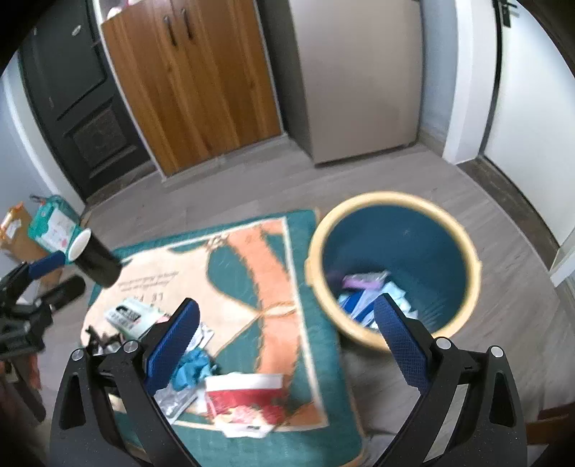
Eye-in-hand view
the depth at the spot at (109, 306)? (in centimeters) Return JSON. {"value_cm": 32.8}
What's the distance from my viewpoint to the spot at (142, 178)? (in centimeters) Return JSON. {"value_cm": 117.3}
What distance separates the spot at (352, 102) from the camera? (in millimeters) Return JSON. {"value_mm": 674}
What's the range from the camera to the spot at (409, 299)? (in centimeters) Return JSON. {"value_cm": 44.9}
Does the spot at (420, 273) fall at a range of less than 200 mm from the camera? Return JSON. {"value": false}
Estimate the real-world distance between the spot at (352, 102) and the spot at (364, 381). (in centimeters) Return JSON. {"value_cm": 85.7}
